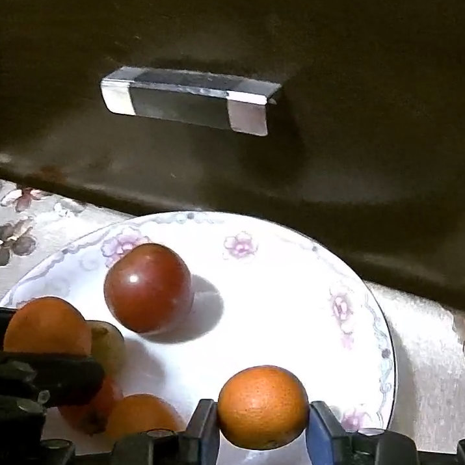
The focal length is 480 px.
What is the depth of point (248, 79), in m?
0.204
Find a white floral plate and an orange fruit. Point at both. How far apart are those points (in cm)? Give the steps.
White floral plate: at (276, 298), depth ≈ 23.3 cm
Orange fruit: at (261, 407), depth ≈ 13.0 cm
Difference across the image ≈ 3.0 cm
Depth difference = 23.3 - 13.0 = 10.3 cm
Distance = sqrt(difference across the image^2 + depth difference^2) = sqrt(3.0^2 + 10.3^2) = 10.7 cm
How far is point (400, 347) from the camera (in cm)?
22.4
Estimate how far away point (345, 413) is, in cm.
18.4
